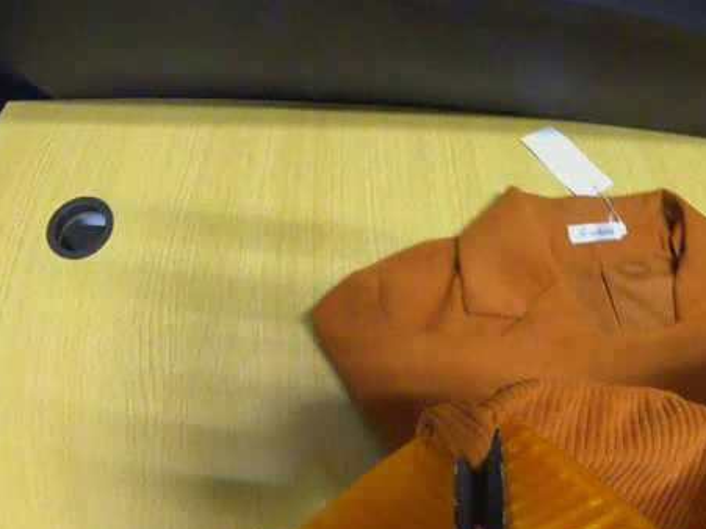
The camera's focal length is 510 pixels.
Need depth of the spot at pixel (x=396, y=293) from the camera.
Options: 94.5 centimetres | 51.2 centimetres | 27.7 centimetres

27.7 centimetres

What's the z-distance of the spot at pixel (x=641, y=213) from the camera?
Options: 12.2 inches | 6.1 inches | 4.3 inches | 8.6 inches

12.2 inches

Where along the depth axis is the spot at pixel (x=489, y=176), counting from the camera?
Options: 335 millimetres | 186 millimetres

335 millimetres

